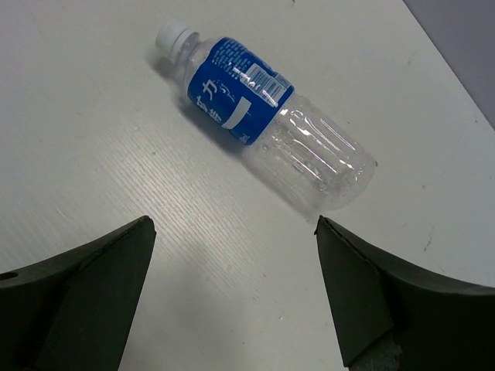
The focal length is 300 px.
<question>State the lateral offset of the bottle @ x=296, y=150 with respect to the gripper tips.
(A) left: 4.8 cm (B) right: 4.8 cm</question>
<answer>(B)</answer>
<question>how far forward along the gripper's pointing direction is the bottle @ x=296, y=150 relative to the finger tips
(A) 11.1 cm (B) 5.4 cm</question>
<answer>(A)</answer>
